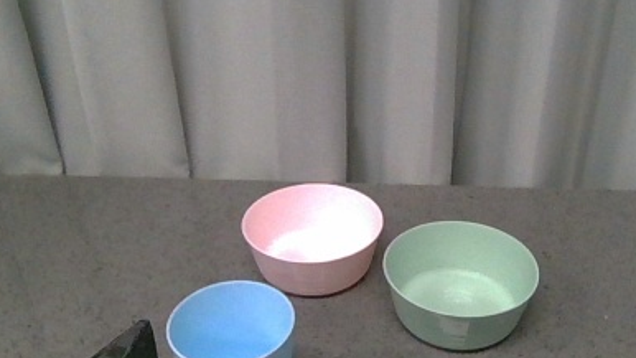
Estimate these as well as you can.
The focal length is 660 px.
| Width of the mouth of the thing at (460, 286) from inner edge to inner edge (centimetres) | 11.1 |
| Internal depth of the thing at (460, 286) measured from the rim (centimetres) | 4.4 |
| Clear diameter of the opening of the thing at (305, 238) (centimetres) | 11.6 |
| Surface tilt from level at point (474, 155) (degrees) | 89 |
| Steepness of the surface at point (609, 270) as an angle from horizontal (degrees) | 0 |
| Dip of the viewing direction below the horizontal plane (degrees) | 29 |
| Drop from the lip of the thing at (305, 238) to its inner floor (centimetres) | 4.5 |
